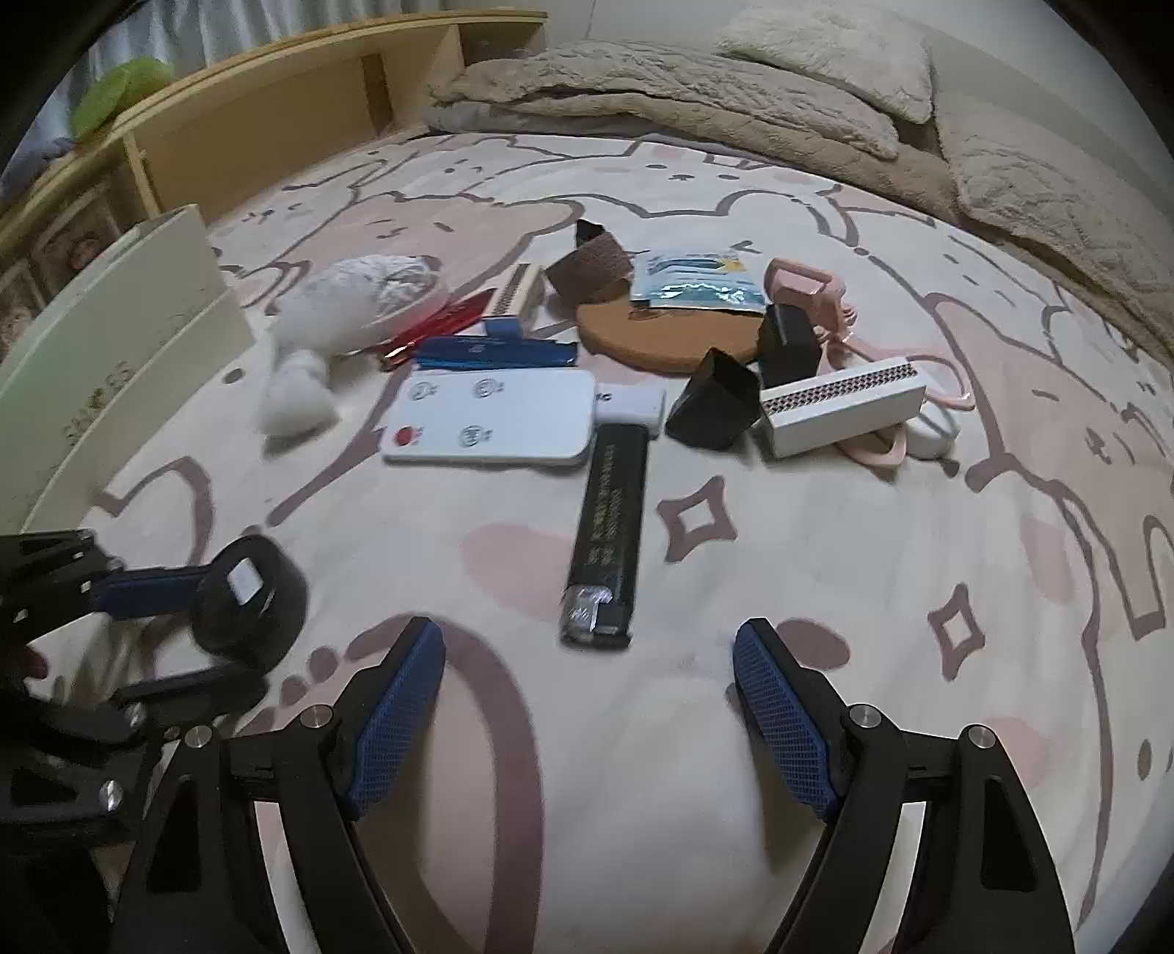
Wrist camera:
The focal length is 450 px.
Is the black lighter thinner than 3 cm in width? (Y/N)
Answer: Y
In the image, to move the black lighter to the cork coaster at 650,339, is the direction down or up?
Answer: up
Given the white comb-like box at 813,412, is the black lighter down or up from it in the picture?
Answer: down
